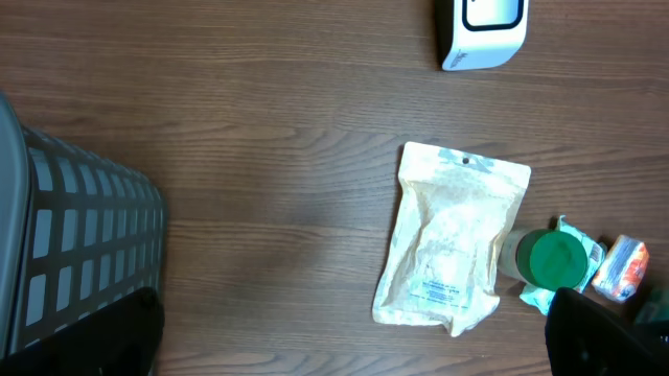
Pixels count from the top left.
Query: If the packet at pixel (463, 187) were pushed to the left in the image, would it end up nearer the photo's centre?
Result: Yes
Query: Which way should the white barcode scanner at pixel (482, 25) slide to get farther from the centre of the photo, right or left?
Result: Right
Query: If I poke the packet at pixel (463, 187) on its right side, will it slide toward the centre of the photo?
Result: Yes
